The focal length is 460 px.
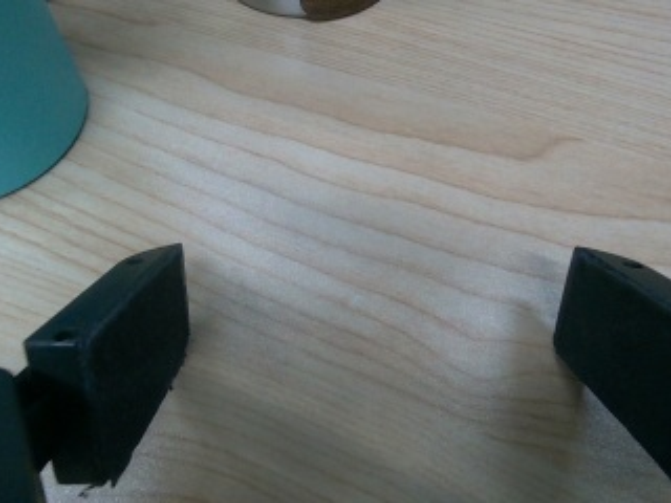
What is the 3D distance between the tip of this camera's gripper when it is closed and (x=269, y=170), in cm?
3.9

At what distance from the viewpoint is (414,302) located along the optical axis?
4.21 inches

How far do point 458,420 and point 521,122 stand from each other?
0.281 ft

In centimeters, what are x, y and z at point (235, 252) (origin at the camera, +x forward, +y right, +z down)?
(11.2, -2.5, 0.0)

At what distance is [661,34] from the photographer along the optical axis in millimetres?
149

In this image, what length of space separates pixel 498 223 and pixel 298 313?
5.5cm

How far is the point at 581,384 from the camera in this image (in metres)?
0.10

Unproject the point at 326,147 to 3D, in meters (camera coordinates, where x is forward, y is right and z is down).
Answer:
(0.127, -0.003, -0.029)

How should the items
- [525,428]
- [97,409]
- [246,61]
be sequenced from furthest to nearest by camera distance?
[246,61] → [525,428] → [97,409]

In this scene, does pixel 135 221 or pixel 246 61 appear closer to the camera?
pixel 135 221

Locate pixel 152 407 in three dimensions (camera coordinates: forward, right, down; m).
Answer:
(0.074, -0.030, 0.026)

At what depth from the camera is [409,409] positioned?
0.10 m

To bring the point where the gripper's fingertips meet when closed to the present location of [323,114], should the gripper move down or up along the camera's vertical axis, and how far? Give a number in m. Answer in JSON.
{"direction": "up", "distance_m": 0.046}

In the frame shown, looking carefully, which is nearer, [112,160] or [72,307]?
[72,307]

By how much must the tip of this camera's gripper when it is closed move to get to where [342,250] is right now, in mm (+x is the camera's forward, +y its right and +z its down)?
(0, -5, -7)

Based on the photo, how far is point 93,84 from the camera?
0.450 feet

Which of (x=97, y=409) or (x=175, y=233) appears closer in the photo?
(x=97, y=409)

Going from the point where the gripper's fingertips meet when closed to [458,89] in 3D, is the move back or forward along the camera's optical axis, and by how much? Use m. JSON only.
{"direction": "forward", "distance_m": 0.025}

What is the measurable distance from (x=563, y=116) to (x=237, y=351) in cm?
11.2

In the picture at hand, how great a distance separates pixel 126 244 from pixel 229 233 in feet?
0.09

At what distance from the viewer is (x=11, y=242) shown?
0.11 meters

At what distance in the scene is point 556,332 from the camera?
0.10 m

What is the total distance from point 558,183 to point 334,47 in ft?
0.26

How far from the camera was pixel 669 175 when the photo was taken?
0.408ft

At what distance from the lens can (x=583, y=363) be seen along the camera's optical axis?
84 mm

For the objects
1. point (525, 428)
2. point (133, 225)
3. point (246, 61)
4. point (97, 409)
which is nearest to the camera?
point (97, 409)

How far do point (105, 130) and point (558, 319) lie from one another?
0.13m
